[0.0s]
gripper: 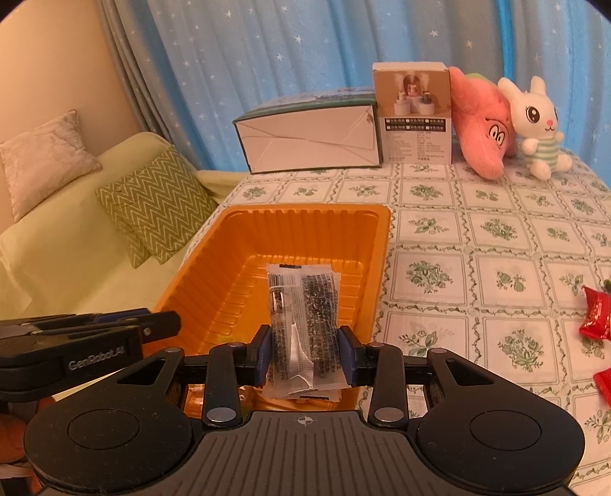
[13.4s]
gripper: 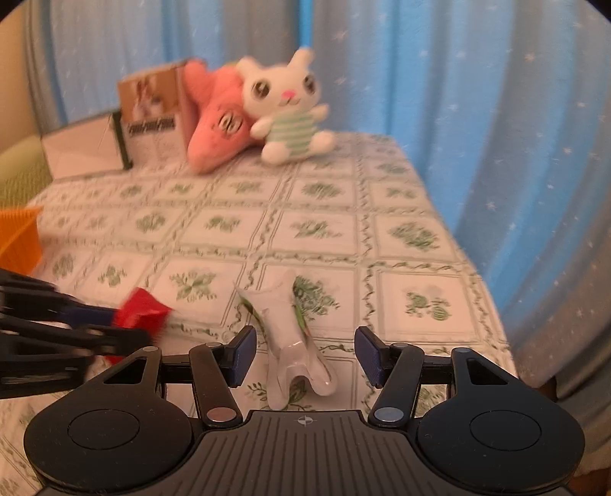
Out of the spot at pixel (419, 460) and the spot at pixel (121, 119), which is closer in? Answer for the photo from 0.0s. The spot at pixel (419, 460).
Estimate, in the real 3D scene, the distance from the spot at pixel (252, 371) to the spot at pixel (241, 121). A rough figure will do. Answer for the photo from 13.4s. Approx. 396 mm.
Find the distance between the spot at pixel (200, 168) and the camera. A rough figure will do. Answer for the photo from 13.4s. Approx. 397 mm.
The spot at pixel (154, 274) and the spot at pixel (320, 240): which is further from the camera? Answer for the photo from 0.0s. The spot at pixel (154, 274).
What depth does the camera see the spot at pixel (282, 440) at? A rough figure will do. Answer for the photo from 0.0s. Approx. 50 mm.
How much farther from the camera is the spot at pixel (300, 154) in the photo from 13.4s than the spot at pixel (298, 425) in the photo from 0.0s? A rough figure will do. 359 mm.
